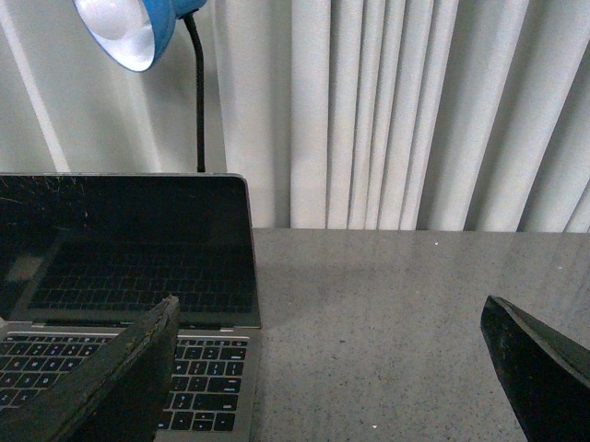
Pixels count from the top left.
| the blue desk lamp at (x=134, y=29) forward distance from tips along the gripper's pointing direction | 32.0 centimetres |
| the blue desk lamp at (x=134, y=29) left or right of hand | left |
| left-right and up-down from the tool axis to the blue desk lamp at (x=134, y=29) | left by 16.4 centimetres, then up by 5.8 centimetres |
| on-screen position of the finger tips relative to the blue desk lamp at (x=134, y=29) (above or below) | below |
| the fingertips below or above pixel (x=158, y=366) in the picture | above |
